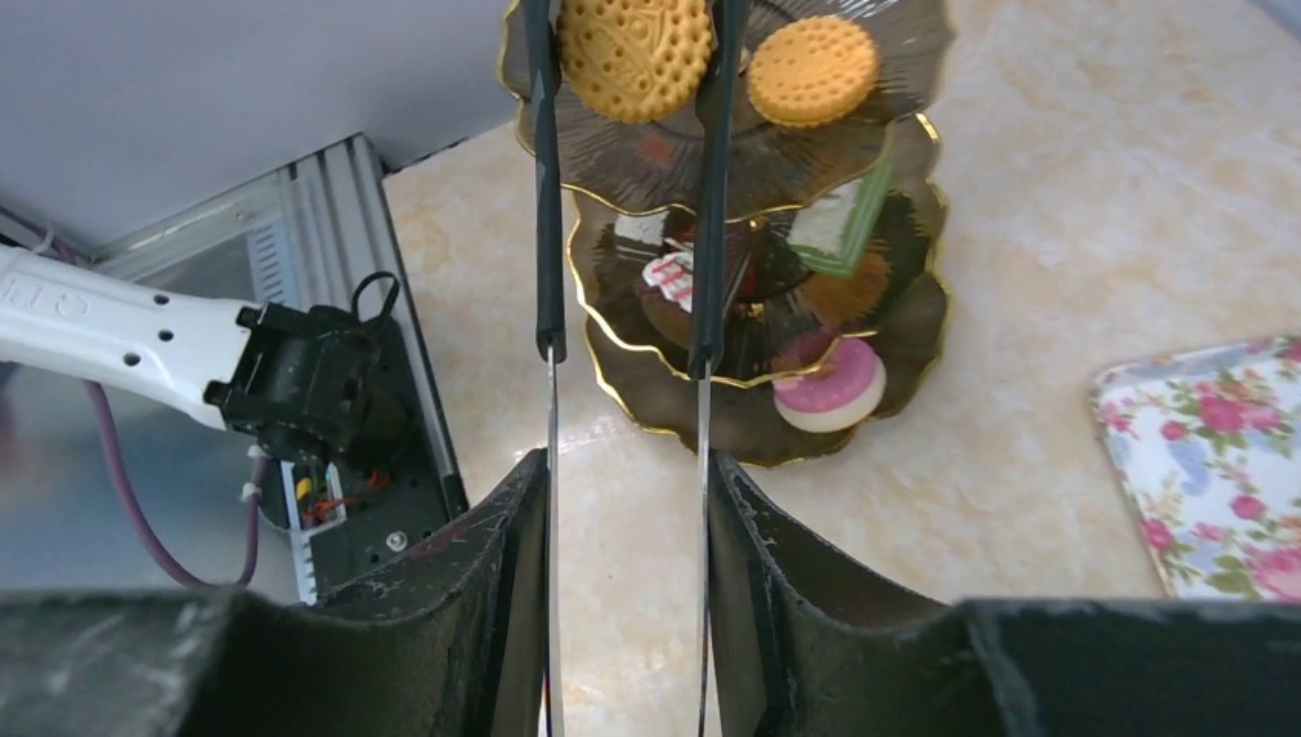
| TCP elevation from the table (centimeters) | 29.8 |
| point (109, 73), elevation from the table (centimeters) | 13.7 |
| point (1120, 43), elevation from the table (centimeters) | 0.0 |
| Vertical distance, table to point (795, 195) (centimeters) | 24.2 |
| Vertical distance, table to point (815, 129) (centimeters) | 24.4 |
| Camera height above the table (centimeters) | 44.1 |
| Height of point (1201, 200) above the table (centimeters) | 0.0 |
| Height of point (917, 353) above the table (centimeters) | 3.3 |
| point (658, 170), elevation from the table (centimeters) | 24.1 |
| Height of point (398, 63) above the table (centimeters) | 4.9 |
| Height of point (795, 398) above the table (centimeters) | 5.2 |
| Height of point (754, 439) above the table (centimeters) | 2.7 |
